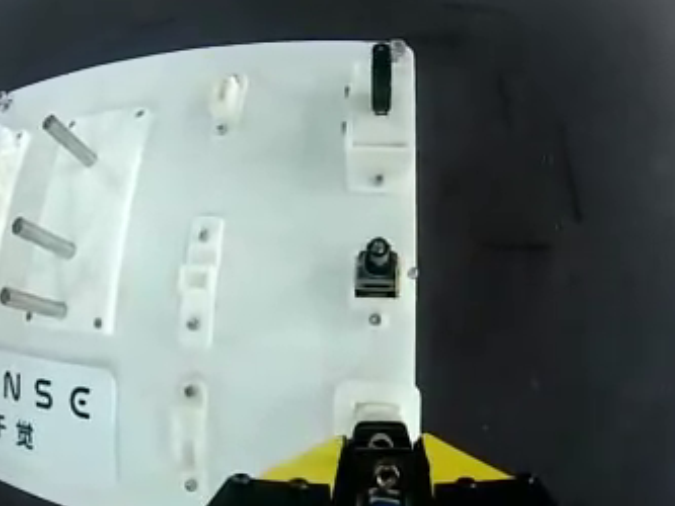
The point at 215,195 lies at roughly 19.7cm from the camera.
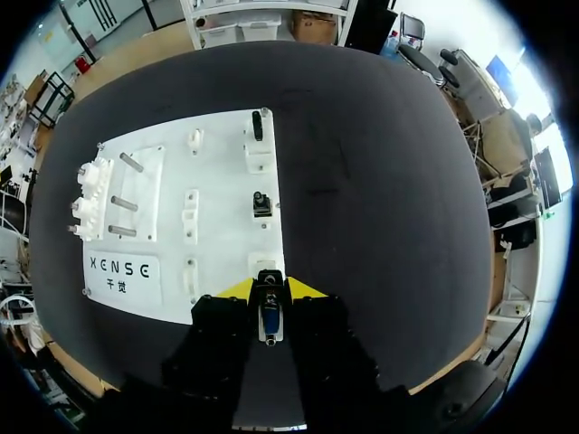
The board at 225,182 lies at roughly 19.9cm from the camera.
